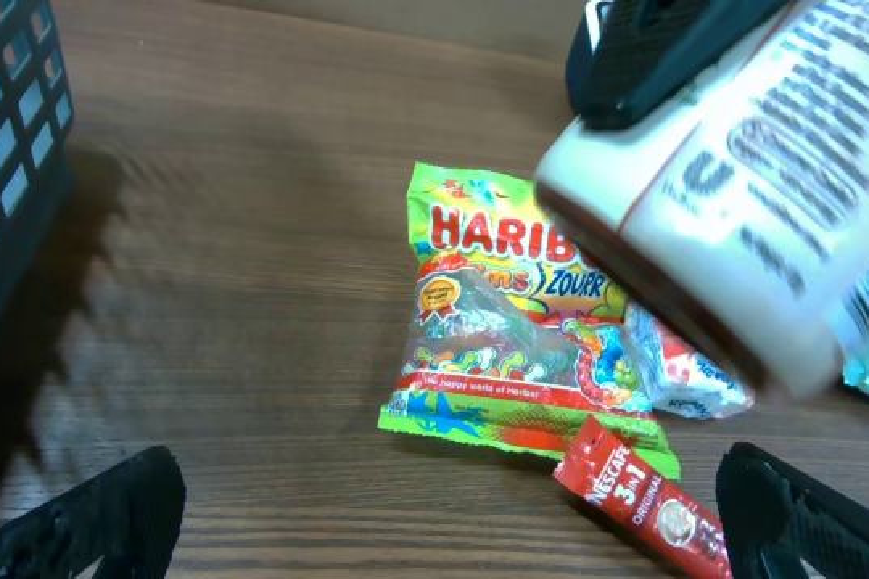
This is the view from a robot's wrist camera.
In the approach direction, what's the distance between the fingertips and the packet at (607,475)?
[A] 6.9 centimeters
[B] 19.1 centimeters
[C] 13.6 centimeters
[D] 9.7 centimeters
D
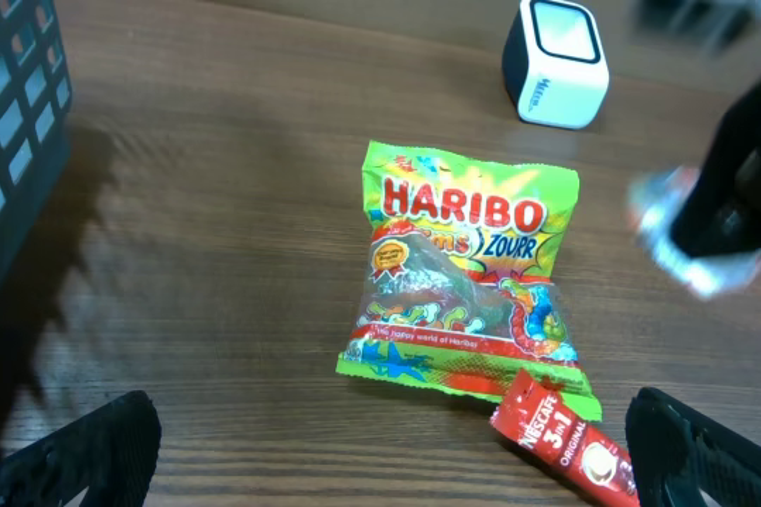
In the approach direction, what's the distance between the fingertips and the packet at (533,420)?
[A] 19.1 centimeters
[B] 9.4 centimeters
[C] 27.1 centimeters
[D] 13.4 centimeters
B
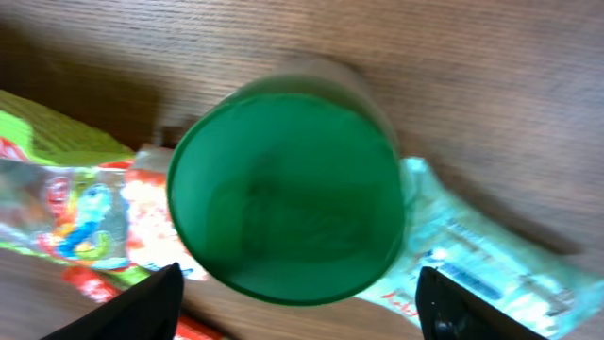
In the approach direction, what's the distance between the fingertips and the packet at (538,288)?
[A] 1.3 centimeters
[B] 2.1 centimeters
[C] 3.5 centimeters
C
